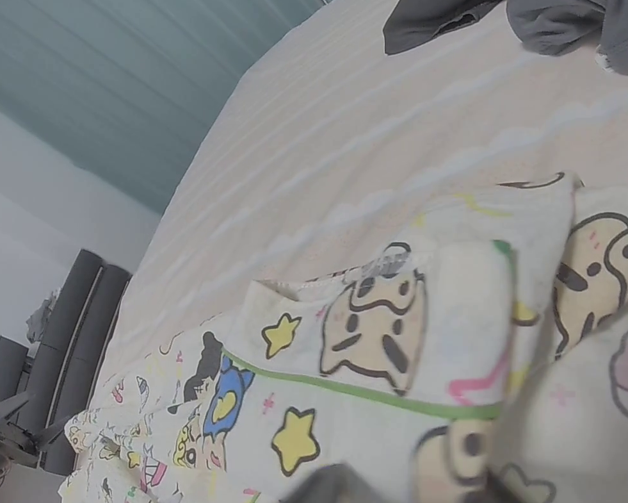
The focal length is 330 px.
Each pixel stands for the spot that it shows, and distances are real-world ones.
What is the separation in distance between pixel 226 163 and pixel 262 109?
122 millimetres

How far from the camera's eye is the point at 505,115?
0.16 m

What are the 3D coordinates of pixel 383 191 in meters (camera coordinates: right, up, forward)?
(0.041, 0.036, 0.197)

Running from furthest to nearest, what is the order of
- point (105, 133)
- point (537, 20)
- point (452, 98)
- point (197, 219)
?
point (105, 133) > point (197, 219) > point (452, 98) > point (537, 20)

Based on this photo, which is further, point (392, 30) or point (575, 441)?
point (392, 30)

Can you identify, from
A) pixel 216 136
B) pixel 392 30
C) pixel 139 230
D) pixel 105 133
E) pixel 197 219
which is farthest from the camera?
pixel 139 230

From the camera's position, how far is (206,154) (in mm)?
743

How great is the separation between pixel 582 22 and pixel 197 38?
1.68 metres

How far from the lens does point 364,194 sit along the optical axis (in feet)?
0.69

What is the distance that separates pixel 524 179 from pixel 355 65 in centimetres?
31.5

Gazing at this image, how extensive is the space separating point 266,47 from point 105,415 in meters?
1.55

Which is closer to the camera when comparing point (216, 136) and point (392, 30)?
point (392, 30)

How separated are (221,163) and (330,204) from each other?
38.9 cm

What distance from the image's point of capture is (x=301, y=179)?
291 millimetres

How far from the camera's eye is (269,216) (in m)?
0.30

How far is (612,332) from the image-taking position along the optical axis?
7.2 cm

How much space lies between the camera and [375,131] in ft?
0.81

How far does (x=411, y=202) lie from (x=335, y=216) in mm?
59

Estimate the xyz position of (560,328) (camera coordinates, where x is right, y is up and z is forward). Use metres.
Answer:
(0.076, -0.023, 0.082)

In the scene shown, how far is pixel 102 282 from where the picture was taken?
6.003 ft

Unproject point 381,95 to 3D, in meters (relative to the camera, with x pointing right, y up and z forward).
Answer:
(0.054, 0.137, 0.275)

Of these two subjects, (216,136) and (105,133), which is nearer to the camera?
(216,136)

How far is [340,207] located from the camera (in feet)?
0.72
